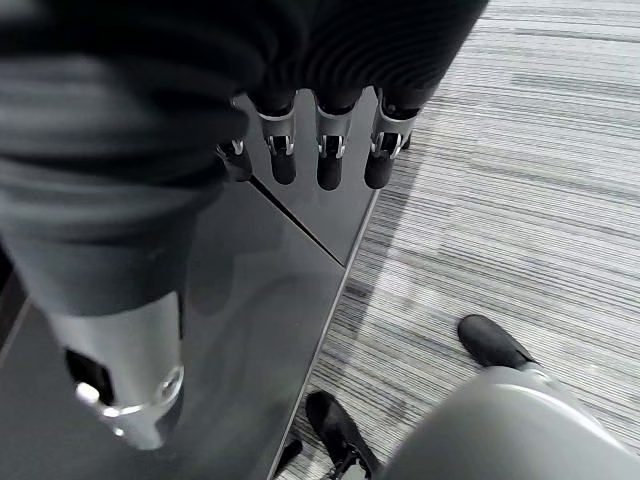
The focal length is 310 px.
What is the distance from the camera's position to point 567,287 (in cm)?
53.5

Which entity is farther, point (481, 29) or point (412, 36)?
point (481, 29)

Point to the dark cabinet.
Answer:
(251, 331)

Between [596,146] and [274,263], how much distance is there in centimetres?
66.9

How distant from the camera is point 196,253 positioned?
0.582 feet

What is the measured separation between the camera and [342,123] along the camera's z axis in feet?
0.44

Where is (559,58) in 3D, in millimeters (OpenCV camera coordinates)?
(511, -396, 631)

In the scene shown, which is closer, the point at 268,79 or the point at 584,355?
the point at 268,79

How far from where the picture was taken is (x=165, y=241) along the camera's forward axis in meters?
0.07

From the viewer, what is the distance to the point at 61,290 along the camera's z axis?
0.198ft

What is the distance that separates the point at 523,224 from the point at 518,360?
247 mm

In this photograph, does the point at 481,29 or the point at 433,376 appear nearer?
the point at 433,376

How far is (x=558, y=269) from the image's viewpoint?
1.792 feet

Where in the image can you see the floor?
(520, 179)

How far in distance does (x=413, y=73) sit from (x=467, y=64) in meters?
0.79

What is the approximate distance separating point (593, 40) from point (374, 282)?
0.65 m

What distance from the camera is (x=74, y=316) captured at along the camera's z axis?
64 millimetres

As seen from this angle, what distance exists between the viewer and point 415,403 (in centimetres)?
57.3

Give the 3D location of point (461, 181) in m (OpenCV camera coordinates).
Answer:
(0.315, -0.149, 0.640)
